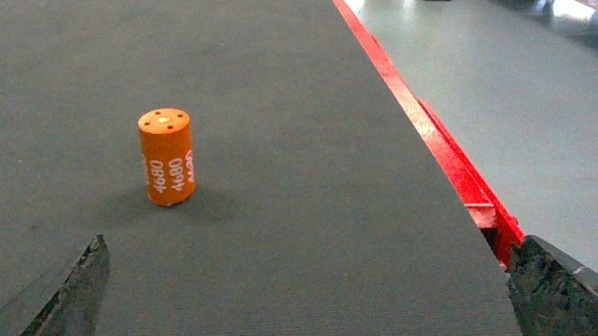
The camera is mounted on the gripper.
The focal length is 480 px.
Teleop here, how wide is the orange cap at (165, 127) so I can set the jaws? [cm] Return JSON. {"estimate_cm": 4.1}
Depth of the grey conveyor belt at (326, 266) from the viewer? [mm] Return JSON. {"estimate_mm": 377}
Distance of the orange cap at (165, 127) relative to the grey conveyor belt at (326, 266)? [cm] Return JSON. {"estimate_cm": 17.4}
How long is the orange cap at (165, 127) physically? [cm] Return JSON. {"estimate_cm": 8.6}
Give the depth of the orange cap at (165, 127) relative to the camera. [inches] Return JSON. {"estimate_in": 16.1}
